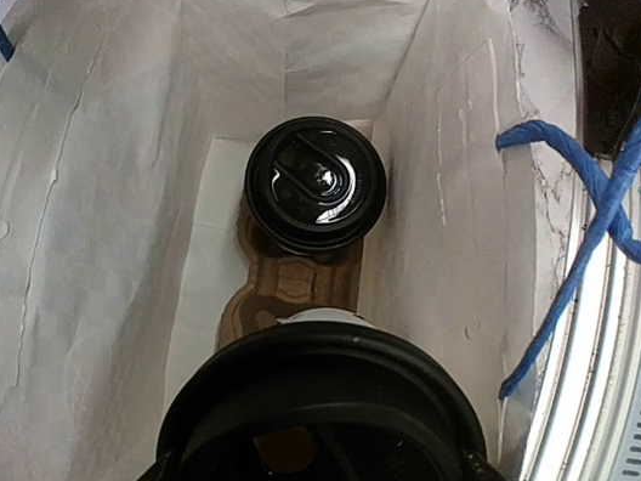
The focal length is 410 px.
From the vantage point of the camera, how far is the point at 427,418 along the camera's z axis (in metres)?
0.074

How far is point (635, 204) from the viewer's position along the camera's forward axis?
0.298 meters

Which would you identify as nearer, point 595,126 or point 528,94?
point 595,126

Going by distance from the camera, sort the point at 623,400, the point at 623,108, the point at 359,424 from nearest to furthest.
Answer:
the point at 359,424, the point at 623,400, the point at 623,108

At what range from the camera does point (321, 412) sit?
68mm

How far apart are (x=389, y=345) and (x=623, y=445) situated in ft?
1.082

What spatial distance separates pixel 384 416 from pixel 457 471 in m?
0.021

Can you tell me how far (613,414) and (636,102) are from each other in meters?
0.285

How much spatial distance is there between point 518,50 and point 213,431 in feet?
1.473

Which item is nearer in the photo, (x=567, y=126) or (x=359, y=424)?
(x=359, y=424)

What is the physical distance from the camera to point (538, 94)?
1.156 feet

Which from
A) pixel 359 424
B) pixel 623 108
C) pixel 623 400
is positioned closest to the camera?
pixel 359 424

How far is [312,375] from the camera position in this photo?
7.9 centimetres

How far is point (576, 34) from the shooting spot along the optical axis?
13.95 inches

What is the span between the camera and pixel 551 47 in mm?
359

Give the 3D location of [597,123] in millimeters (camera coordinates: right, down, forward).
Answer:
(267, -117, 324)

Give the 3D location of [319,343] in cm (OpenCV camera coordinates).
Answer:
(0.0, 2.2, 8.6)

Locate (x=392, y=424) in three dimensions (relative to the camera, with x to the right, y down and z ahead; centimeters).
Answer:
(1.3, 3.4, 6.9)

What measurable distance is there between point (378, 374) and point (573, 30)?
46.4 centimetres

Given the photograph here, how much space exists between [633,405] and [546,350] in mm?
99

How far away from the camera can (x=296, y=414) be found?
0.068 meters

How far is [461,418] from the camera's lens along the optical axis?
83 millimetres
